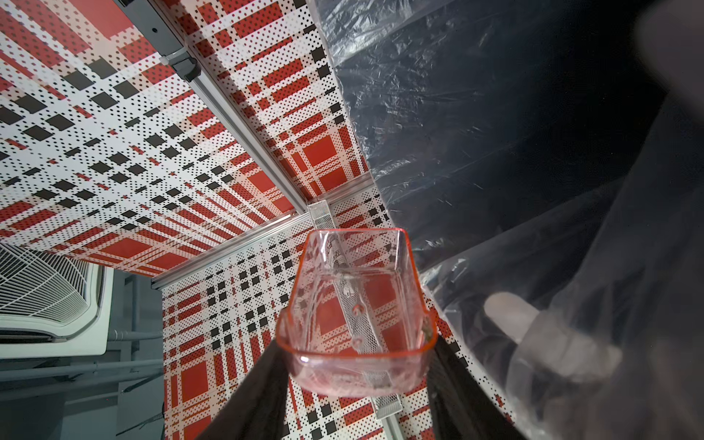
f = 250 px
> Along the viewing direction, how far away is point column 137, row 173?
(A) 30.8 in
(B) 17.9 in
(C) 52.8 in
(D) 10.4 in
B
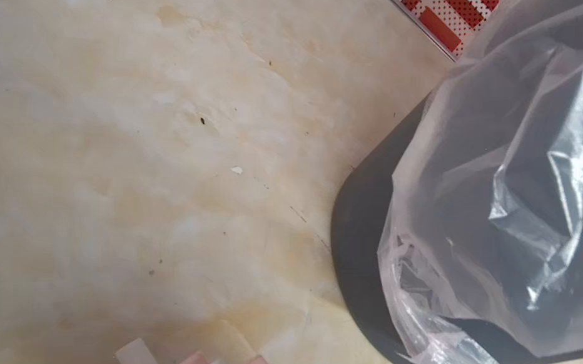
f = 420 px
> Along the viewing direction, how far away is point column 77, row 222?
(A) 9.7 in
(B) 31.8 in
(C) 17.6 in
A
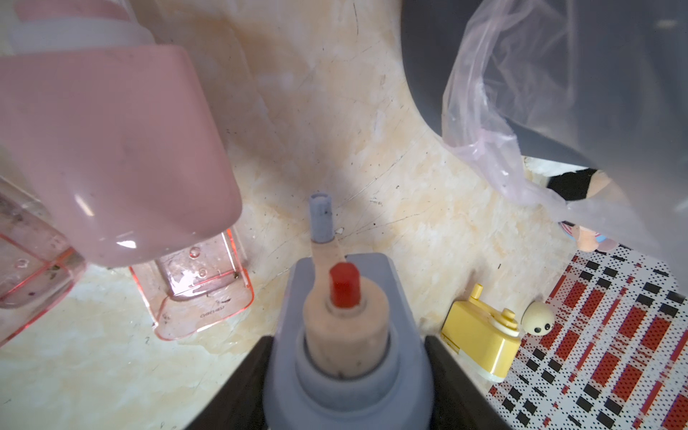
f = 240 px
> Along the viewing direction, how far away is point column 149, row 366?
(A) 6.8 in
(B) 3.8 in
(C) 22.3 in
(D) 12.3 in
A
